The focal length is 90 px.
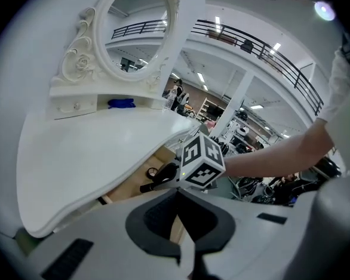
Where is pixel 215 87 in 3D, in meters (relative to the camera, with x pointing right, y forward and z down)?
(1.945, 3.863, -2.550)

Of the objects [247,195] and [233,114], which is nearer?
[247,195]

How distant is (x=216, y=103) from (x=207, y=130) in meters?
2.269

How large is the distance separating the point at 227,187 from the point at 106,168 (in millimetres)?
1890

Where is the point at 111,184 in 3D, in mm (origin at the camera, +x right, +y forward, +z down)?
(-118, 135, 80)

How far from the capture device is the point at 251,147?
2.199m

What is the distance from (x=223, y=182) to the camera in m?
1.498

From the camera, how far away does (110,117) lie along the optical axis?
1.028 ft

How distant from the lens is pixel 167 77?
2.573 feet

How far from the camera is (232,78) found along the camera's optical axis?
2685 mm

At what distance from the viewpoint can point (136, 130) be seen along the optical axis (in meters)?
0.317

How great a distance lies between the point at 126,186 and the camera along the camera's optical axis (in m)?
0.259

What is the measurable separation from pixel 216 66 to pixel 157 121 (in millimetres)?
3736

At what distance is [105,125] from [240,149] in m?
3.130

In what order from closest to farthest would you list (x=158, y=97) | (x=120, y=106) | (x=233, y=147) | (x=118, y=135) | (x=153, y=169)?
(x=118, y=135)
(x=153, y=169)
(x=120, y=106)
(x=158, y=97)
(x=233, y=147)

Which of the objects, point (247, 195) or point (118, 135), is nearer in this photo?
point (118, 135)

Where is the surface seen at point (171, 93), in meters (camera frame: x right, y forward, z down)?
(-0.029, 0.746, -0.404)

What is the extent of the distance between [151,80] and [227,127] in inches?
102.68

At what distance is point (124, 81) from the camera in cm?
42.9

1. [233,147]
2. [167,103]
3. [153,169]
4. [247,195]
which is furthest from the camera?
[233,147]

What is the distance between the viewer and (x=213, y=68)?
2829 millimetres

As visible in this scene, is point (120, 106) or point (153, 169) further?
point (120, 106)

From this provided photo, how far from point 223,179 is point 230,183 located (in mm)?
206
